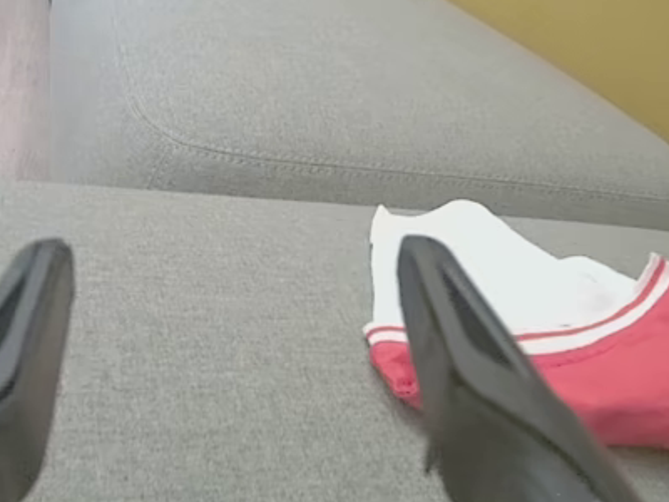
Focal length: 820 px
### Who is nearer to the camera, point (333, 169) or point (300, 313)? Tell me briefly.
Point (300, 313) is closer.

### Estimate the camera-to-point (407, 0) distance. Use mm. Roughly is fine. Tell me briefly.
About 1049 millimetres from the camera.

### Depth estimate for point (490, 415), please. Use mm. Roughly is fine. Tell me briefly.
83 millimetres or so.

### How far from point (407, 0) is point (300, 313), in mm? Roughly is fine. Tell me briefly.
approx 813 millimetres

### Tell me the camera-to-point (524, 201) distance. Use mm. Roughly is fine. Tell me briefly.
Estimated at 667 millimetres.

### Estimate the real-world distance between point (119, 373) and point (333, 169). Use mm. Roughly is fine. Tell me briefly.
I'd say 364 millimetres.

